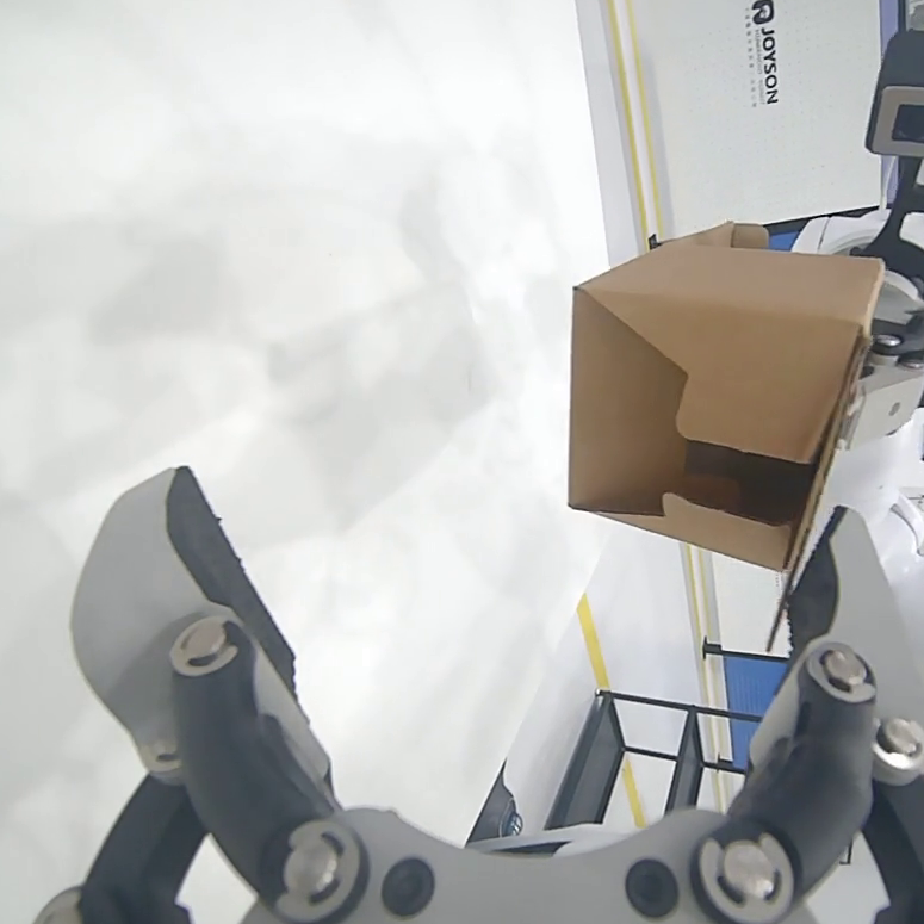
The physical width of the cardboard located at (718, 359) comes out to 3.2 in.
